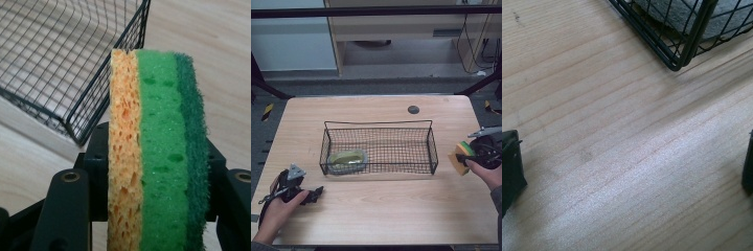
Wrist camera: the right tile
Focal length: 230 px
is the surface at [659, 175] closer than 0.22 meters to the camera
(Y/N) Y
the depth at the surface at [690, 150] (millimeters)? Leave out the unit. 106
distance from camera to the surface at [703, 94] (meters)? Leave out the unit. 0.121
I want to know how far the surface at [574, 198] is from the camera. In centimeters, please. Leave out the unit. 9.3
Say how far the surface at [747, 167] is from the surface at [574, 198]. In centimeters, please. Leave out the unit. 7.1
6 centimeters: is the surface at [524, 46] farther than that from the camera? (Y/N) Y
